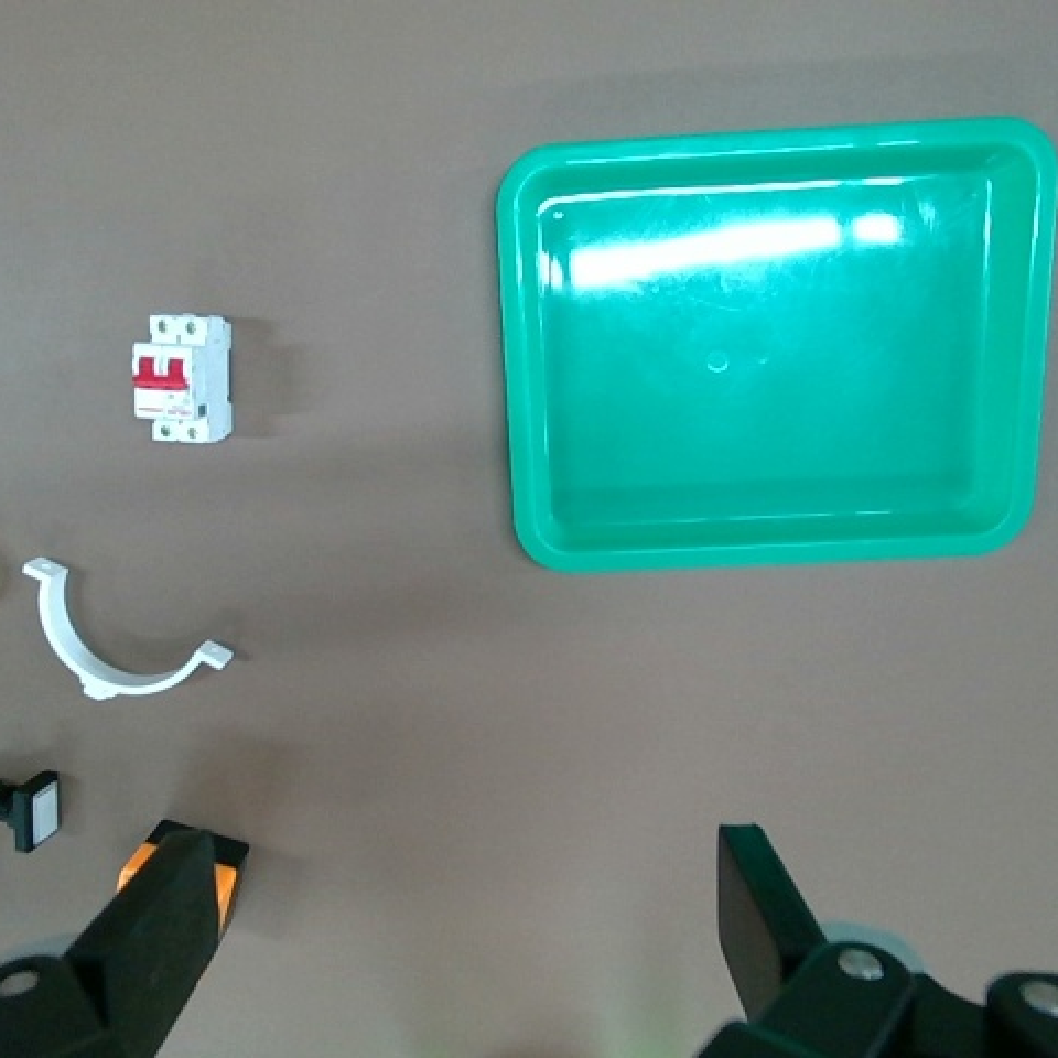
In the photo, is the white curved clip right or left of the green tray located at (x=774, y=336)? Answer: left
Answer down or up: on screen, which way is the green tray located at (x=774, y=336) from the white curved clip? Answer: up
Would a finger opening of 700 mm be wide enough for the green tray located at (x=774, y=336)? Yes or no? Answer: yes
